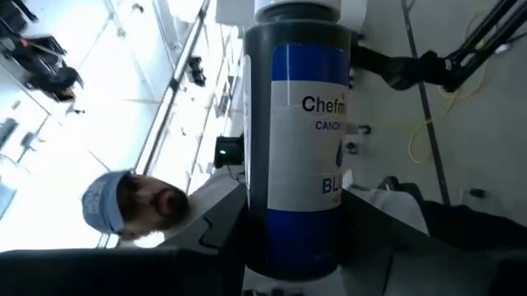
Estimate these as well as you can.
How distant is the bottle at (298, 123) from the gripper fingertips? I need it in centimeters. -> 4.0 centimeters.
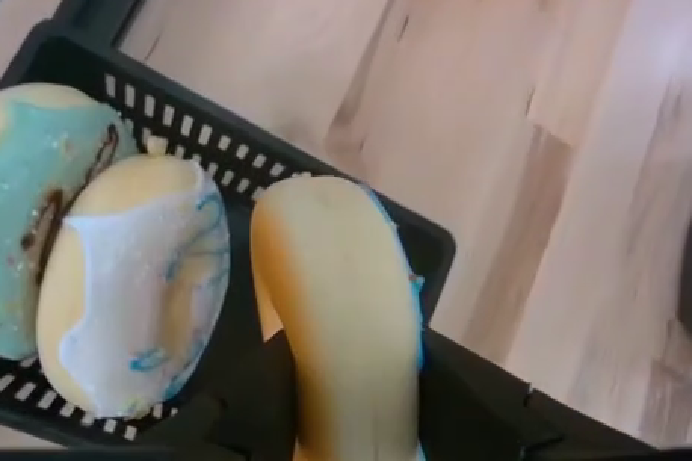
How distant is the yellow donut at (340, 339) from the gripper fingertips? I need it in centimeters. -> 2.6 centimeters.
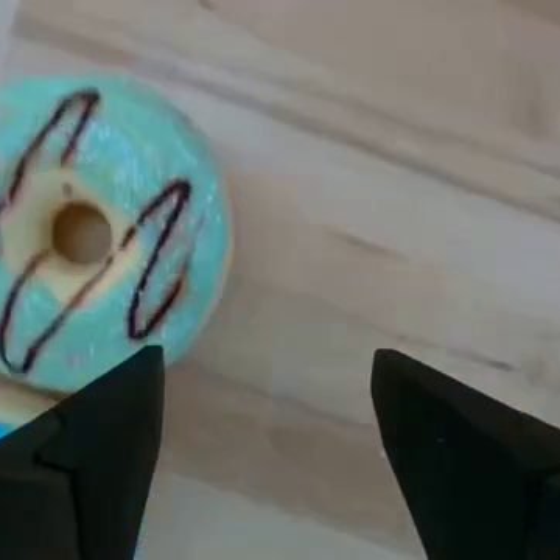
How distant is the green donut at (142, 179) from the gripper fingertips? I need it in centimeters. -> 5.5 centimeters.
